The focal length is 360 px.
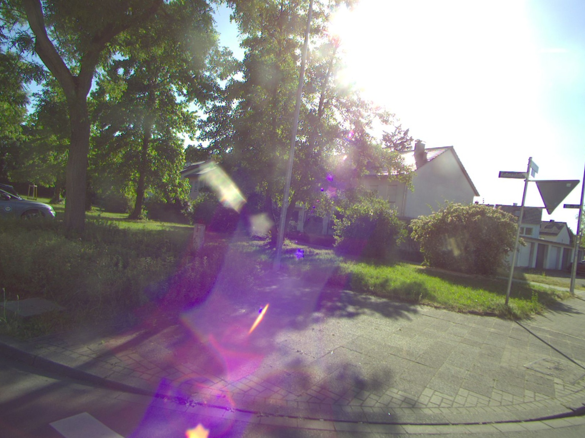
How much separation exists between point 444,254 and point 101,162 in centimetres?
2212

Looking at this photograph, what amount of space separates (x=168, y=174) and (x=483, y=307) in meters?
27.0

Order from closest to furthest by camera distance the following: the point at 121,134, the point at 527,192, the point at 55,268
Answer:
the point at 55,268 → the point at 527,192 → the point at 121,134

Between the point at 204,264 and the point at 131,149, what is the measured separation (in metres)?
24.6

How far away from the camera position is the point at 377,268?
12.6m

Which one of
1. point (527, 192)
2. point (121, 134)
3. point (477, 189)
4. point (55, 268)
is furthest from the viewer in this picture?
point (477, 189)

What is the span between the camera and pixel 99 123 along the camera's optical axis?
27.0 metres

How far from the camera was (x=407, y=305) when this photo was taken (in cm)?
762

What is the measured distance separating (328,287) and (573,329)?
208 inches

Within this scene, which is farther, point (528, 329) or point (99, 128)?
point (99, 128)

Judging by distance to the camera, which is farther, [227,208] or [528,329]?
[227,208]

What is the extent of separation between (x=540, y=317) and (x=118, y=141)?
27.7 metres

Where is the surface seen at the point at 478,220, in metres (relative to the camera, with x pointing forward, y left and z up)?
(13.98, -7.31, -0.05)

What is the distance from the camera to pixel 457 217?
15.1 m

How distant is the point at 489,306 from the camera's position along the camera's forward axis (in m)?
7.90

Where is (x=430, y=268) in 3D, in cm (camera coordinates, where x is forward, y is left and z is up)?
(1550, -602, -209)

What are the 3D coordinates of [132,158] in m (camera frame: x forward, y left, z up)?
(24.47, 10.60, 3.87)

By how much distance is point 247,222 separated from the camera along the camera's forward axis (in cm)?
2483

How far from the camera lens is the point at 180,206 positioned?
33.7 meters

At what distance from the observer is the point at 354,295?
26.7 feet

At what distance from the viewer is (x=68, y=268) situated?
17.5 feet

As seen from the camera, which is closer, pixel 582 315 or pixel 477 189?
pixel 582 315

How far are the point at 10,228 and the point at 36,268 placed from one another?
160 inches
